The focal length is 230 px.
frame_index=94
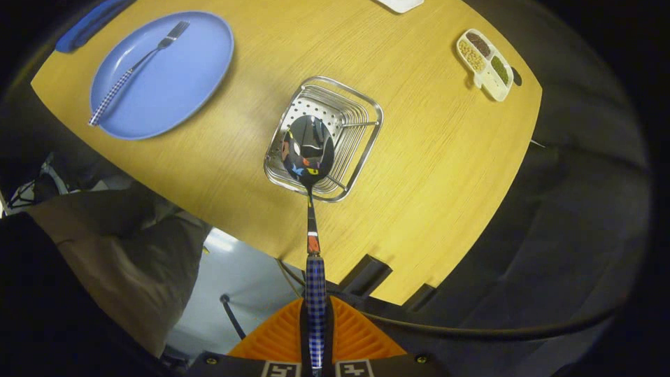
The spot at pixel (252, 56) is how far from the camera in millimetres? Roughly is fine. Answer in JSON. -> {"value_mm": 220}
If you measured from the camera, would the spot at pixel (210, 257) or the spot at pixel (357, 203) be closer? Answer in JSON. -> {"value": "spot at pixel (357, 203)"}
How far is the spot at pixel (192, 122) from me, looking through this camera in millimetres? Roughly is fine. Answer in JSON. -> {"value_mm": 223}
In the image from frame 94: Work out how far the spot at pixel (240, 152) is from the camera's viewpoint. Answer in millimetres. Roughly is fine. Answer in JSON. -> {"value_mm": 247}
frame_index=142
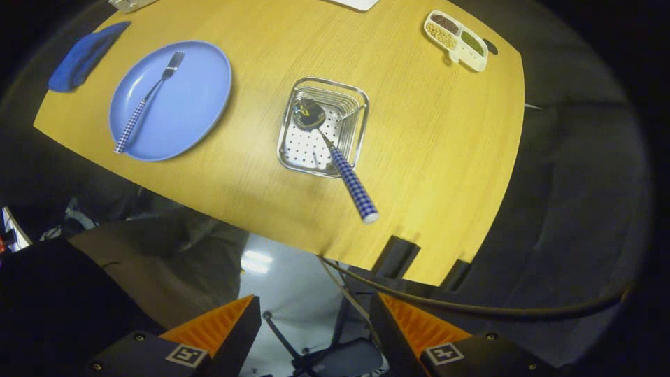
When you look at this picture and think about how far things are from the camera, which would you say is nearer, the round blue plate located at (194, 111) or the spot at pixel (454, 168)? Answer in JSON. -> {"value": "round blue plate located at (194, 111)"}
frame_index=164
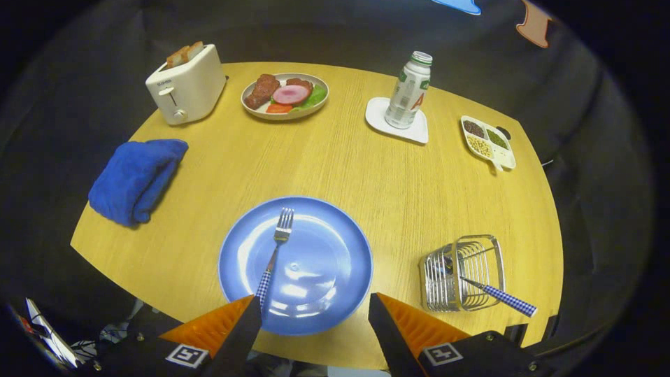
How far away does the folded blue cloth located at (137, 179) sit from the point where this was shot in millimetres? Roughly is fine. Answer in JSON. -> {"value_mm": 269}
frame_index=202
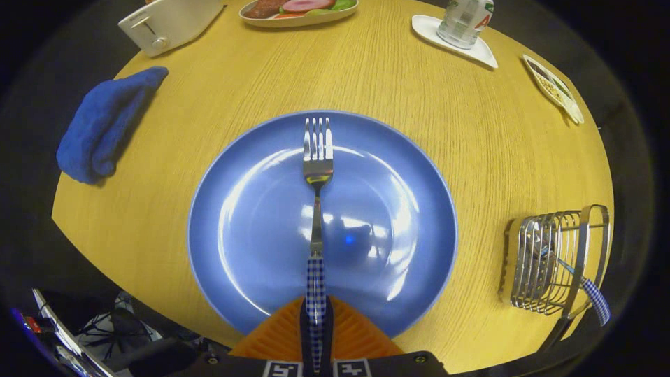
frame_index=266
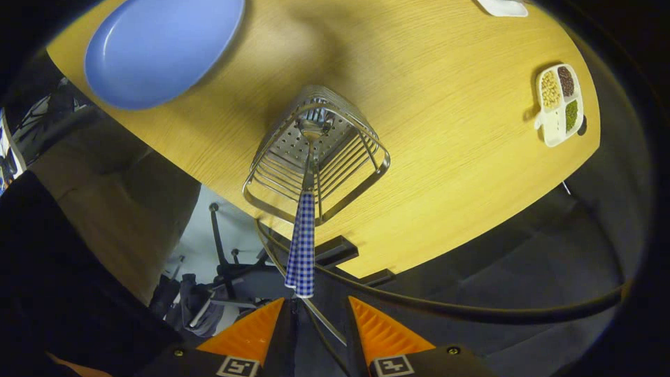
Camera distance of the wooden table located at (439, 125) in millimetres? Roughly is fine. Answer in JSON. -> {"value_mm": 232}
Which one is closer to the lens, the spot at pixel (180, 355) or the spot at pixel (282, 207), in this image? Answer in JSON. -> {"value": "spot at pixel (180, 355)"}
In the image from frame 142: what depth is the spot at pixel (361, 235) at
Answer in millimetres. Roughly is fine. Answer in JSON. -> {"value_mm": 327}
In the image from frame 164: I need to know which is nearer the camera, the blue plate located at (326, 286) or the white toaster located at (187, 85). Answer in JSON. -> {"value": "blue plate"}
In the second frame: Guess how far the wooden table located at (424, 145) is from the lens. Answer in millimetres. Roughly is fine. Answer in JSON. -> {"value_mm": 325}
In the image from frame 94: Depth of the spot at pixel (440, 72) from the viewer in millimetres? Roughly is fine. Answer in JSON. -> {"value_mm": 282}
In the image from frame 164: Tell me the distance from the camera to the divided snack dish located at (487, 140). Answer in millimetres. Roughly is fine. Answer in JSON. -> {"value_mm": 447}
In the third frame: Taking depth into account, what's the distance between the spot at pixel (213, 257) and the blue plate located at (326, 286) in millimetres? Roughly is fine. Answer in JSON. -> {"value_mm": 169}
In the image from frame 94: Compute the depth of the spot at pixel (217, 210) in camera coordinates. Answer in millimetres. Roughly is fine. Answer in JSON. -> {"value_mm": 255}
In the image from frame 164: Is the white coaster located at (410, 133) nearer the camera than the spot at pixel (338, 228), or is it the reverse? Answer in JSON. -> {"value": "spot at pixel (338, 228)"}
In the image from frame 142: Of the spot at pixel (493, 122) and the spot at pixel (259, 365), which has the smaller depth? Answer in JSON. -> {"value": "spot at pixel (493, 122)"}
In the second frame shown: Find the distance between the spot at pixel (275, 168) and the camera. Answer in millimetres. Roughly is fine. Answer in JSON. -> {"value_mm": 291}
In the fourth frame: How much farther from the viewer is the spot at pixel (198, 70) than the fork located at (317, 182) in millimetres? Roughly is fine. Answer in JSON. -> {"value_mm": 72}
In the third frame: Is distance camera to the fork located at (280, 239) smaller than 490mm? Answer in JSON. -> {"value": true}
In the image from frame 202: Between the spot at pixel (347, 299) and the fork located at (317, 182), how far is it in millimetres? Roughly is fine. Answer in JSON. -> {"value_mm": 104}
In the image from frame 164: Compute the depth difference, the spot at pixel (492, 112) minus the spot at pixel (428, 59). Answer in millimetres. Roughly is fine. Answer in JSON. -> {"value_mm": 253}
